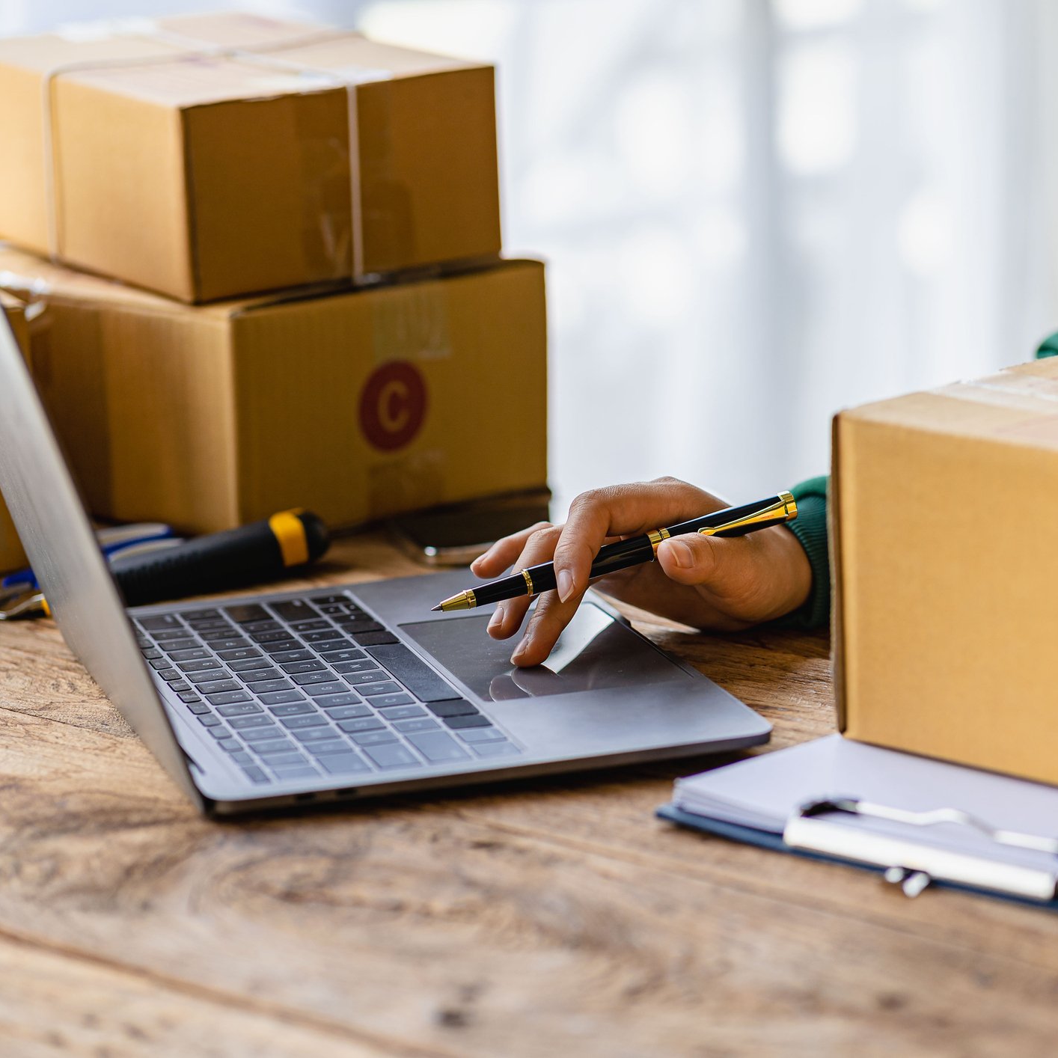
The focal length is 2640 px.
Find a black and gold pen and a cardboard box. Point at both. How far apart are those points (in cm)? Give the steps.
Black and gold pen: pixel (631, 552), depth ≈ 101.7 cm
Cardboard box: pixel (293, 397), depth ≈ 120.1 cm
Offset across the image ≈ 16.9 cm
Depth offset = 120.1 - 101.7 = 18.4 cm
Total distance = sqrt(offset across the image^2 + depth offset^2) = sqrt(16.9^2 + 18.4^2) = 25.0 cm
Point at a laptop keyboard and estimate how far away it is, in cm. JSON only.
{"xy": [313, 690], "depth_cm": 95.4}
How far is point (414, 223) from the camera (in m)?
1.24
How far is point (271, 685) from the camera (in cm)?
96.1
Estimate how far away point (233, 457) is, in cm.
118.5
